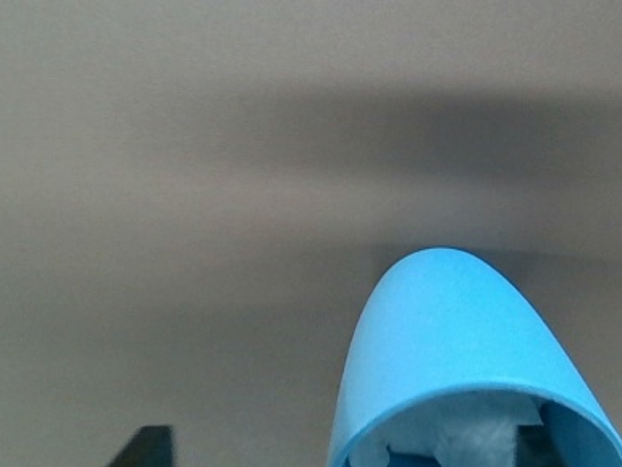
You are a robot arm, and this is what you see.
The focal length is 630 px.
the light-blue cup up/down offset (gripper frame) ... 2.6 cm up
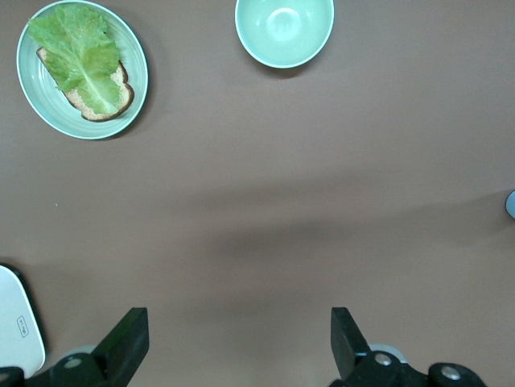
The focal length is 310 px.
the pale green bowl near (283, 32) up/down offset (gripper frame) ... 28.1 cm up
